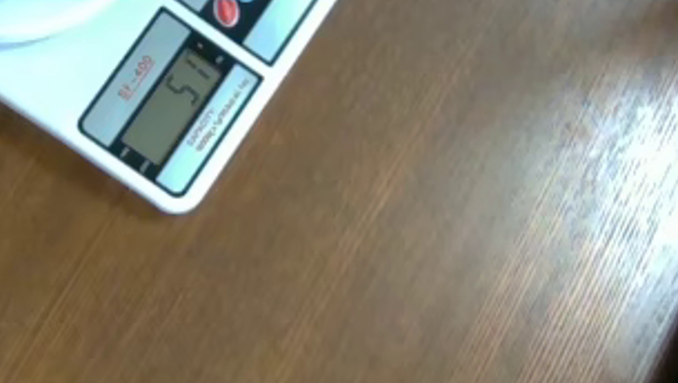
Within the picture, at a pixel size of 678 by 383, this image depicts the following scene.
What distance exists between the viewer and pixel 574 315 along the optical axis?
352mm

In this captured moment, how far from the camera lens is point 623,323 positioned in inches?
14.05

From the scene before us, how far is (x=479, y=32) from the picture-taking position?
37.2 centimetres

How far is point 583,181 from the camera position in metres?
0.368

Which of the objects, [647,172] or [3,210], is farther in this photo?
[647,172]

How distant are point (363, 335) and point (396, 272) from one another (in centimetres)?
3.2

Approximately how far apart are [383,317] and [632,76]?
0.172m

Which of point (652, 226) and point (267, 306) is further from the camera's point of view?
point (652, 226)

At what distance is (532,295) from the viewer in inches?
13.77

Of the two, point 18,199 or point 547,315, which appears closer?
point 18,199

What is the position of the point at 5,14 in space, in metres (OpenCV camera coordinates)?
(-0.137, -0.074, 0.282)

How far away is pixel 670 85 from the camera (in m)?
0.389

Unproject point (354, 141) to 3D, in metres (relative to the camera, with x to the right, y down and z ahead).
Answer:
(0.006, -0.023, 0.346)

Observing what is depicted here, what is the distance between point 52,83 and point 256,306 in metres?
0.132

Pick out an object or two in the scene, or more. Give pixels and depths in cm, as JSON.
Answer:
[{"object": "soft sheen", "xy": [659, 116], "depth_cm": 38.4}]

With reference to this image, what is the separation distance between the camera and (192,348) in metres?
0.308

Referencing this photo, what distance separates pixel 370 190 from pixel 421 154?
3.0 centimetres

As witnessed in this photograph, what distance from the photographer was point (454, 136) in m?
0.357
